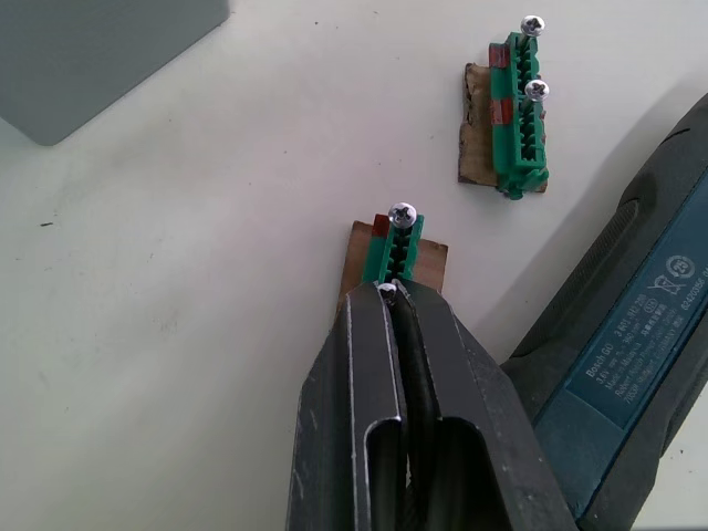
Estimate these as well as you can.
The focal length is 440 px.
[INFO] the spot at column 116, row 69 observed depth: 12.2 cm.
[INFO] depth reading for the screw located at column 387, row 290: 9.4 cm.
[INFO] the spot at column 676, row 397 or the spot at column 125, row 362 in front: The spot at column 676, row 397.
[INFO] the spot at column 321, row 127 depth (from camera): 13.5 cm.
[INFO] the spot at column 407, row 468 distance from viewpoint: 6.3 cm.
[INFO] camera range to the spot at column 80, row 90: 11.8 cm.
